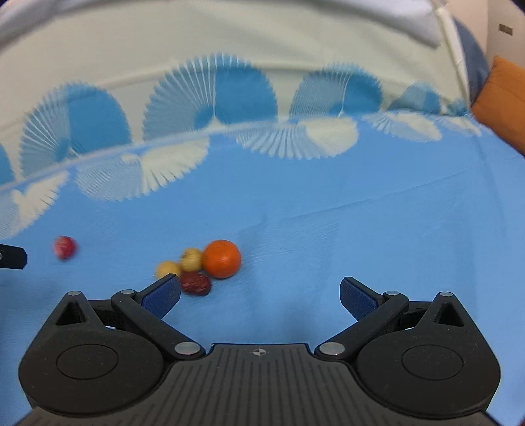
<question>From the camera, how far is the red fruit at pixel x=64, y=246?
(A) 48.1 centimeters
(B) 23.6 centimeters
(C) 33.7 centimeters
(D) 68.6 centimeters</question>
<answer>B</answer>
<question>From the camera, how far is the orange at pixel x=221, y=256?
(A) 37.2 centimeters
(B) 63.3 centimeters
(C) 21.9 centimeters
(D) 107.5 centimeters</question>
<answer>C</answer>
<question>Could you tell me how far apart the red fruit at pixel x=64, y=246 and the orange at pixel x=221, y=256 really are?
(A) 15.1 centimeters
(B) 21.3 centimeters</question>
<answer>B</answer>
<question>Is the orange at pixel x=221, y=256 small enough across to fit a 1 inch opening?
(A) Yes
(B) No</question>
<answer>B</answer>
